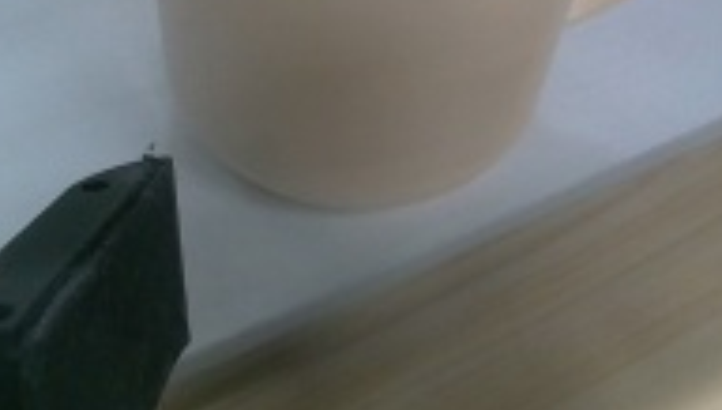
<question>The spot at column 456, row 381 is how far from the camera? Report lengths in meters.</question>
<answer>0.173 m</answer>
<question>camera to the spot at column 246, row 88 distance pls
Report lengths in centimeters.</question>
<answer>15.0 cm</answer>
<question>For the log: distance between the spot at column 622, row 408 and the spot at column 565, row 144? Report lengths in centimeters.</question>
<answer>6.0 cm</answer>
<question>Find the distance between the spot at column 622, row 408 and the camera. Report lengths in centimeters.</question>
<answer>17.4 cm</answer>
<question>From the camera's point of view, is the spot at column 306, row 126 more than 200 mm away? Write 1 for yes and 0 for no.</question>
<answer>0</answer>
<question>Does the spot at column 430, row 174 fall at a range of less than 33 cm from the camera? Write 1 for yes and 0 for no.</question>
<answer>1</answer>
